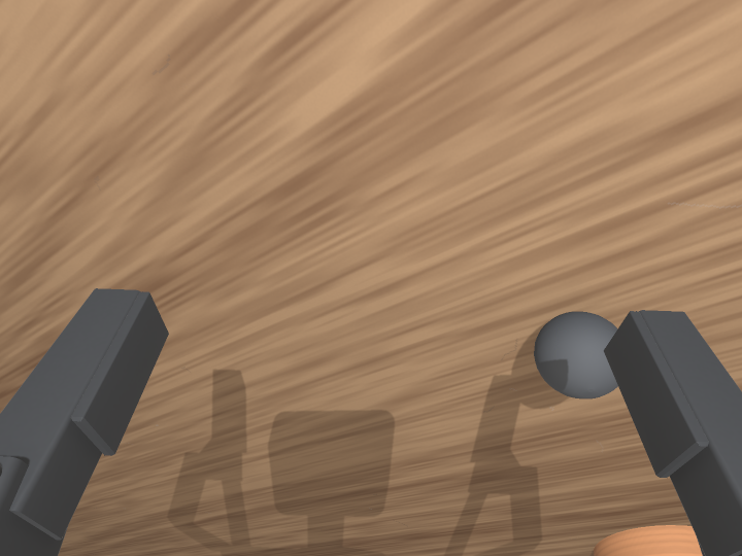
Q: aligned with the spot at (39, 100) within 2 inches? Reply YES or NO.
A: NO
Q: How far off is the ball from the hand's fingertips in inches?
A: 3.5
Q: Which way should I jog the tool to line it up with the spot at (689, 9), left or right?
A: right
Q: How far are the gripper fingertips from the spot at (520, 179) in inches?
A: 3.0
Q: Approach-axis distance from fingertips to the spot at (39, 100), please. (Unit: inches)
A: 3.1
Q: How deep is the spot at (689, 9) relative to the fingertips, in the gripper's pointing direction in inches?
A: 2.5
